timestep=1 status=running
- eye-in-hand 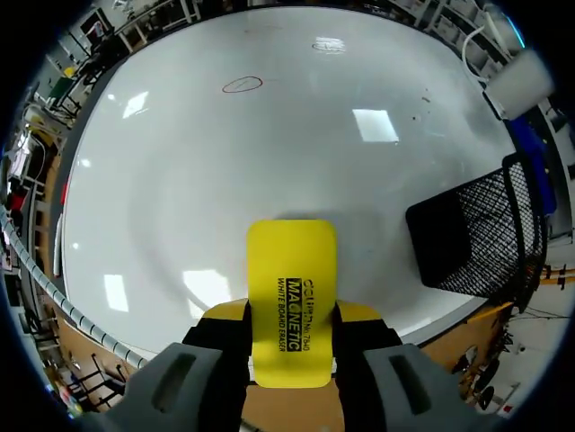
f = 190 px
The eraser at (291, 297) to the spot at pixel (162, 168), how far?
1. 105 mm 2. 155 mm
2
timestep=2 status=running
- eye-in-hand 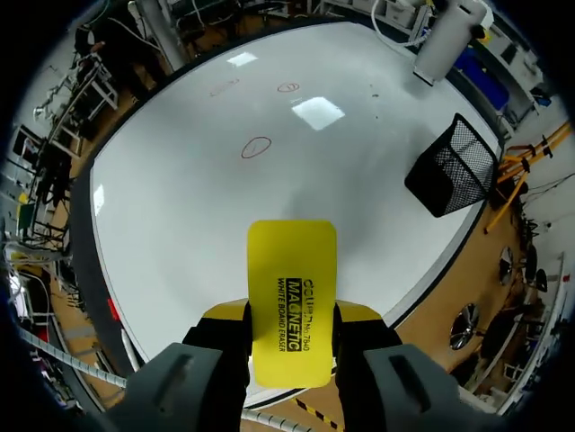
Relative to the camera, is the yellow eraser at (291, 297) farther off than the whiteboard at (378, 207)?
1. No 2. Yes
1
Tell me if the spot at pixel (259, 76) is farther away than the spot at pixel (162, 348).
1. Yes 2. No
1
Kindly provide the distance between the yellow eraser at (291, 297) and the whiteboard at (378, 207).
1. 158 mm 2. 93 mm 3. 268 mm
1
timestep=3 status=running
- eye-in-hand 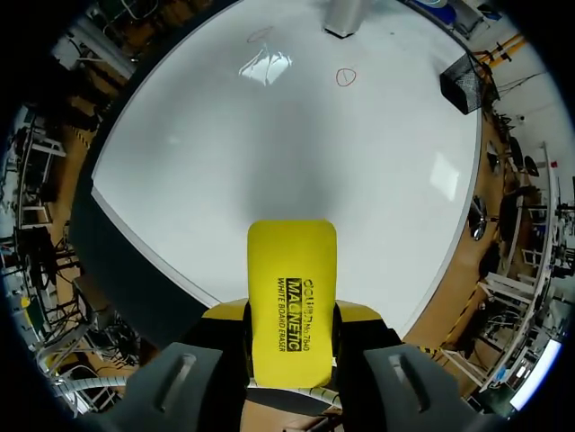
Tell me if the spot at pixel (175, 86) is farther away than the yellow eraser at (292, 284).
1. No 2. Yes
2
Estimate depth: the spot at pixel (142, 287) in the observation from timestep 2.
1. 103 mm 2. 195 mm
2
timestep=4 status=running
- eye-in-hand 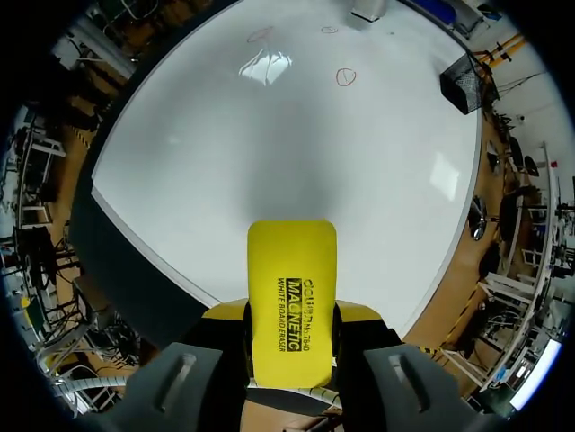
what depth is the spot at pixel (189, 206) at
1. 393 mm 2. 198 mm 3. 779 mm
2
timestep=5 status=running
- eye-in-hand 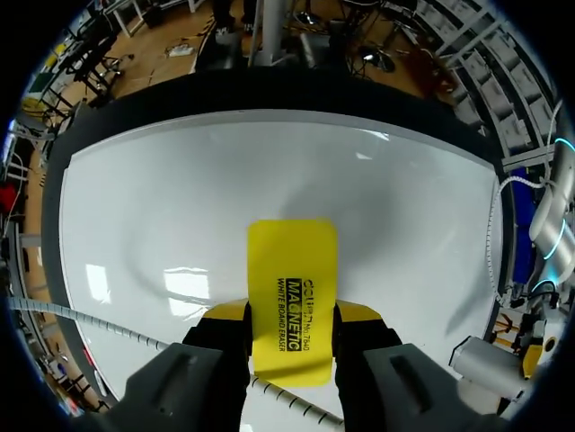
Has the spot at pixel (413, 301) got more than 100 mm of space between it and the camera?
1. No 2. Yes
2
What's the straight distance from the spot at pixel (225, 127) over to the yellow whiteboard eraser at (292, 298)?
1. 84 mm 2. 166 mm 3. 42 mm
2
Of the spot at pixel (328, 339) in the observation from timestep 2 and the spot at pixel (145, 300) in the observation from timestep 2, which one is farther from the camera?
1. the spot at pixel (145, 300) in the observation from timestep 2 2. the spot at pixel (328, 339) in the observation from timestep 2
1
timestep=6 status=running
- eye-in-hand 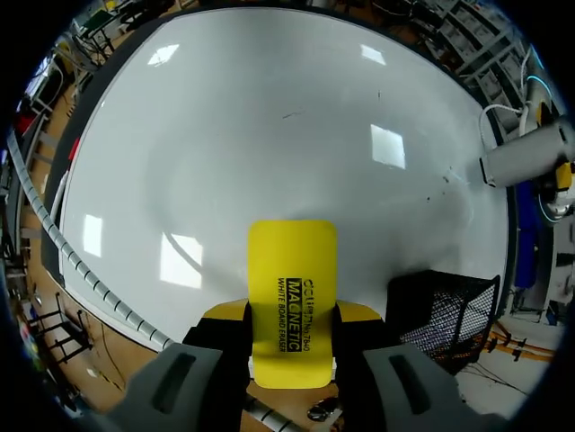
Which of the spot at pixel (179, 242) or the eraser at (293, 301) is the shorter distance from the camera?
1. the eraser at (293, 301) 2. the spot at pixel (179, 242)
1
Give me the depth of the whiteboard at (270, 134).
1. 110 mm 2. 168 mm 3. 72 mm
2
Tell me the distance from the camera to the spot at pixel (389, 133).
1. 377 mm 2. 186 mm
2
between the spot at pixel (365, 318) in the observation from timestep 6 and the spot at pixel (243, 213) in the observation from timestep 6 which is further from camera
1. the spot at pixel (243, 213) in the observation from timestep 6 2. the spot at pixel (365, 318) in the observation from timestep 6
1
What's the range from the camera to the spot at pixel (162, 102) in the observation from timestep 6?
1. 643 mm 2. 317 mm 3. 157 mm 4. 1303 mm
3
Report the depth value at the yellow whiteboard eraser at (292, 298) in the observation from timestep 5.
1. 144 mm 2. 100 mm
2
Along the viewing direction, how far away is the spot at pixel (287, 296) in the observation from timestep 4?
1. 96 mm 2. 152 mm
1
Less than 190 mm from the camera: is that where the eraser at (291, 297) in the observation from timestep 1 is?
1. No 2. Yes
2
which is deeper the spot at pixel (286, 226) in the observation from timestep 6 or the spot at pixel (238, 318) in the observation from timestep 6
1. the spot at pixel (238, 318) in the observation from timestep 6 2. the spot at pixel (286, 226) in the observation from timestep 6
2
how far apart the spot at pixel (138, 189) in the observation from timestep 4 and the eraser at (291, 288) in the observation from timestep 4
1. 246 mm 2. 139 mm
1
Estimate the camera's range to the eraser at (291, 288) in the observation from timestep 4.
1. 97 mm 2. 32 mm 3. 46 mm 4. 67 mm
1
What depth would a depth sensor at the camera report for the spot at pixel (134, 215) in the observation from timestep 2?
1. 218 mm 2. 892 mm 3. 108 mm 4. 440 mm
1
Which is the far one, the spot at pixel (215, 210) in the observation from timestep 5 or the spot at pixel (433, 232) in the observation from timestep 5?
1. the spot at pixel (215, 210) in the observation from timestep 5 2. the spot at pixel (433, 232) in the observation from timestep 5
2
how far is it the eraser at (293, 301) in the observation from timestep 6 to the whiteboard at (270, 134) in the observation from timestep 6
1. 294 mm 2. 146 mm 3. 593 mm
2
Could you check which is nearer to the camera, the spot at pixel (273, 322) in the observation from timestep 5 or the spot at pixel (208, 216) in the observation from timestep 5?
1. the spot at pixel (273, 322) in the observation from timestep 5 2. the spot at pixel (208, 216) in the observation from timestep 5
1
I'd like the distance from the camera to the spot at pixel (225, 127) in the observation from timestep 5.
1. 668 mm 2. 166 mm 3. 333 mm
2
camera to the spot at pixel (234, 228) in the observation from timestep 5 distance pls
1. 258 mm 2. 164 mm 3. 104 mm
2
